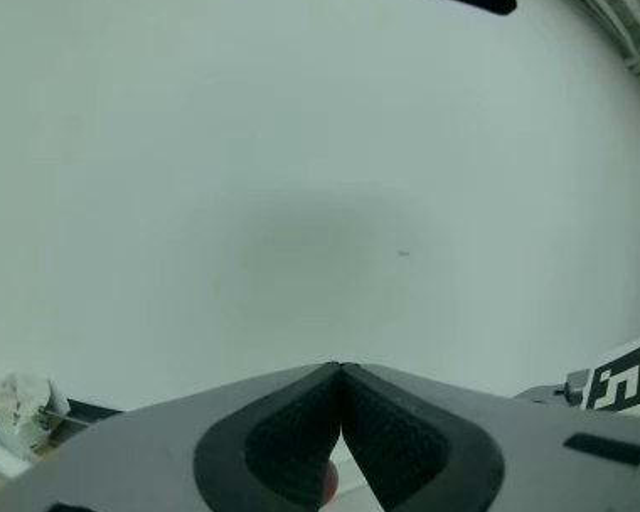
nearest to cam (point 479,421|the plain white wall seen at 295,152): Point 479,421
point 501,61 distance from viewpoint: 521 mm
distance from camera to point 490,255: 509 mm
